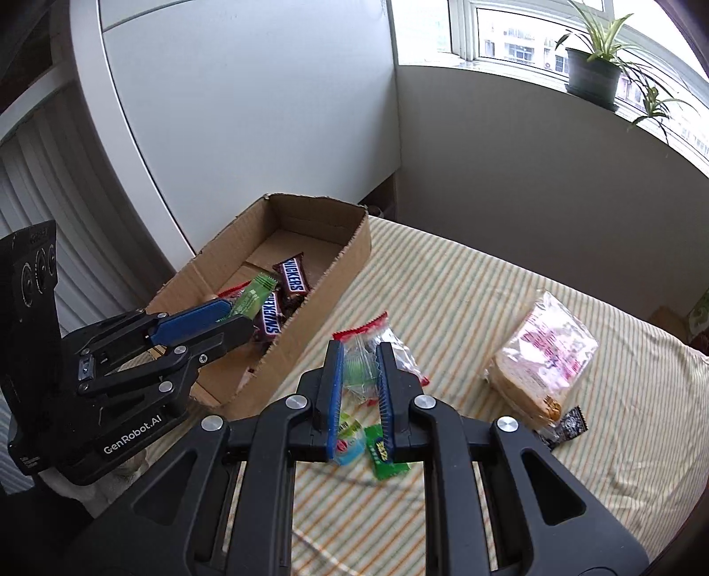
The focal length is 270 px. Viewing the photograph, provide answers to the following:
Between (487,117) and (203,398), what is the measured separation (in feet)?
2.40

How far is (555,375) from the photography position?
6.62 inches

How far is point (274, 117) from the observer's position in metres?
0.36

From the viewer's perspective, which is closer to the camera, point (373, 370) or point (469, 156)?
point (373, 370)

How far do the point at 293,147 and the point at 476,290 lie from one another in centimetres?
36.8

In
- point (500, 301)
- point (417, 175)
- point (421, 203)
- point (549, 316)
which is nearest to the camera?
point (549, 316)

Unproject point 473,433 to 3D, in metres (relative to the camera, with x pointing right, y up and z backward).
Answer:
(0.035, -0.046, -0.067)

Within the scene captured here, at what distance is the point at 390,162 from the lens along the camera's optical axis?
70.5 cm

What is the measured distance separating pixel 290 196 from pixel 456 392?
29.8cm

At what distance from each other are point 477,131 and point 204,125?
0.58 m

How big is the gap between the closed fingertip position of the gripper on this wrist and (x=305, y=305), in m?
0.10

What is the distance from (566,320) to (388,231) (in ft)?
0.79

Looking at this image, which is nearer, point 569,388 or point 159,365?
point 159,365

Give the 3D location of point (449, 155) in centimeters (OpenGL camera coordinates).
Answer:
(24.5, 32.8, -63.7)

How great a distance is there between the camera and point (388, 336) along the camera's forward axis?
22.5cm

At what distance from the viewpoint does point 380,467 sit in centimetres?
17.1

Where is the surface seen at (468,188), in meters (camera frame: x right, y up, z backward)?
(0.306, 0.248, -0.671)

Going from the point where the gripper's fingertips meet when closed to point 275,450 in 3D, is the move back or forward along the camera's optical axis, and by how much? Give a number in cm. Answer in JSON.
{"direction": "back", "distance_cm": 7.2}

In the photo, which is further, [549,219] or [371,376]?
[549,219]

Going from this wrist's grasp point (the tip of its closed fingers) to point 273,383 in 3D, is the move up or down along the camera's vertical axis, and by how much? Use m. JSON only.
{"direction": "down", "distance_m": 0.051}

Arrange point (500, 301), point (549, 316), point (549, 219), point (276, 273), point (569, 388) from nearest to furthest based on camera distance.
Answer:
1. point (569, 388)
2. point (549, 316)
3. point (500, 301)
4. point (276, 273)
5. point (549, 219)

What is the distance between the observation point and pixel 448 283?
11.36 inches

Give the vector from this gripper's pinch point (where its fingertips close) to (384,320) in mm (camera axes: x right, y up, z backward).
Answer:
(24, 0, -113)

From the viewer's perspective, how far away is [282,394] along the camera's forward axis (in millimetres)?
225

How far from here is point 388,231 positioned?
0.35 m

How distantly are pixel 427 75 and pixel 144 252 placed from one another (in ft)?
2.36

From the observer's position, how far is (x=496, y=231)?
2.309ft
